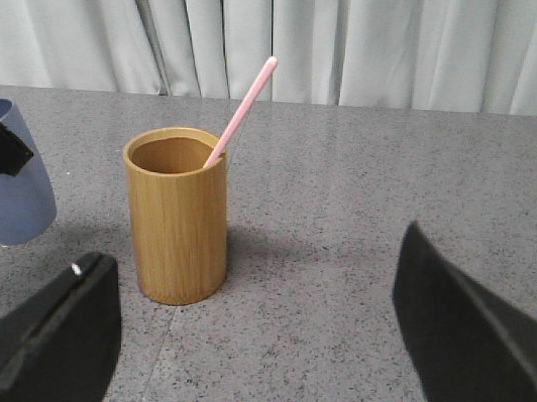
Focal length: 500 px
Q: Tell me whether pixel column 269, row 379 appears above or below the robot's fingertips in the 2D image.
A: Below
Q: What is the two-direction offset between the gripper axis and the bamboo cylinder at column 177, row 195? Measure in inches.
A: Left: 2.1 inches / down: 3.6 inches
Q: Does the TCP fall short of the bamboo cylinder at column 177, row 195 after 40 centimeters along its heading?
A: No
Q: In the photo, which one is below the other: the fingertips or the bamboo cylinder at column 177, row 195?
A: The fingertips
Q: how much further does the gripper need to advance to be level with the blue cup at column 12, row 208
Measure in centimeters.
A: 25.2 centimeters
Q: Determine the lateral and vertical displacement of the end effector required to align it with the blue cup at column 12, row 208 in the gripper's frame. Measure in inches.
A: Left: 7.3 inches / down: 4.3 inches
